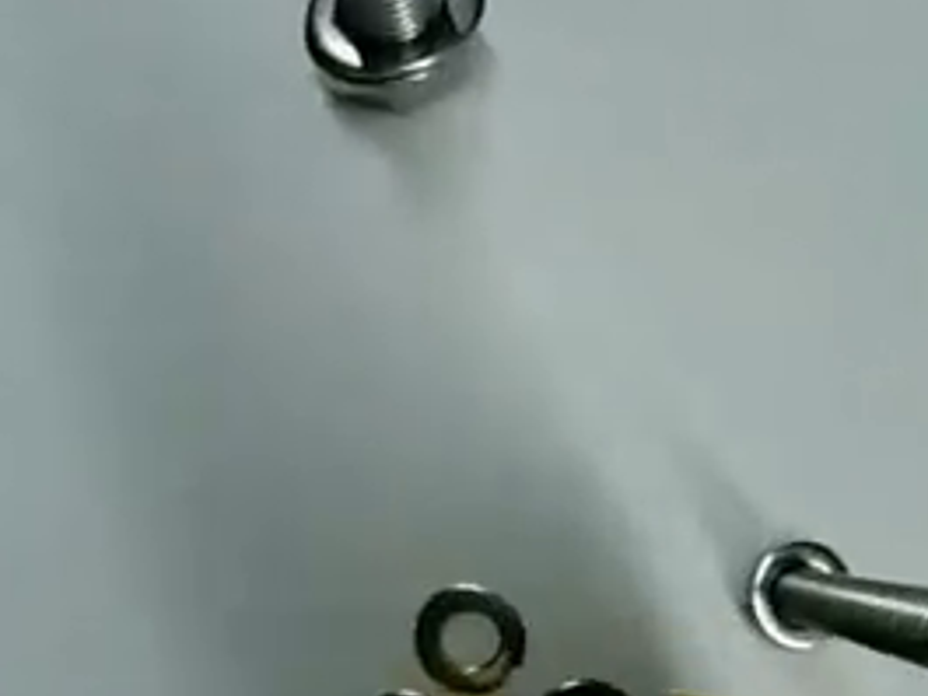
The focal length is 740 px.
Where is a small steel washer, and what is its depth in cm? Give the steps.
Position in the image: (464, 599)
Endpoints: (414, 638), (523, 638)
Apparent span = 523 - 414 = 109 px
Actual span ~ 1.9 cm
Distance = focal length * actual span / apparent span = 740 * 1.9 / 109 = 12.9 cm
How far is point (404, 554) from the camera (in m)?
0.127
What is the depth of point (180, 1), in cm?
14.9
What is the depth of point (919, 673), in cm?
12.5
